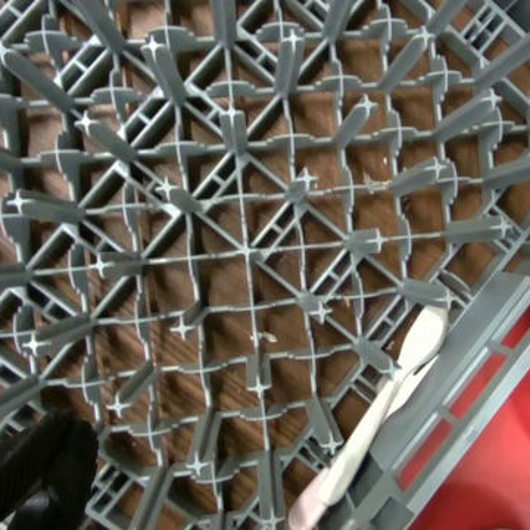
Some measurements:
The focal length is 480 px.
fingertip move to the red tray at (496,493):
Right by 0.14 metres, then down by 0.25 metres, then forward by 0.19 metres
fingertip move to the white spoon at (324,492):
Right by 0.00 metres, then down by 0.20 metres, then forward by 0.15 metres
